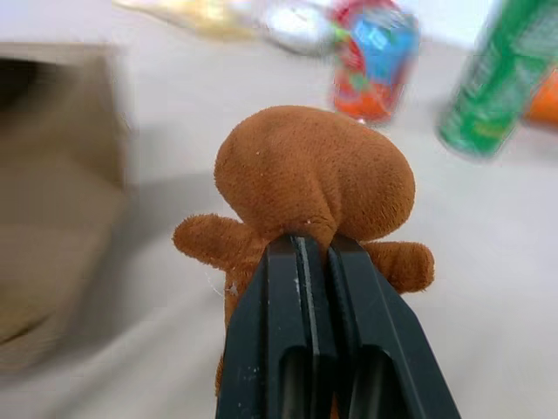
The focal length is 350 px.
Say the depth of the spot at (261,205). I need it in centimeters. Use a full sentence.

The distance between the lens and the spot at (261,205) is 10.1 centimeters.

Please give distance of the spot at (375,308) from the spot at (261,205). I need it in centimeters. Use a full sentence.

The estimated distance from the spot at (261,205) to the spot at (375,308) is 4.7 centimeters.

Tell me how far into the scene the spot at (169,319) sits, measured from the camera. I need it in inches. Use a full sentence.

The z-distance from the camera to the spot at (169,319) is 6.7 inches.

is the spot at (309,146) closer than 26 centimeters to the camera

Yes

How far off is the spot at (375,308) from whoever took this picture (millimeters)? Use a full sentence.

From where the picture was taken, the spot at (375,308) is about 65 millimeters away.

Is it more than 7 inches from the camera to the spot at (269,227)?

No

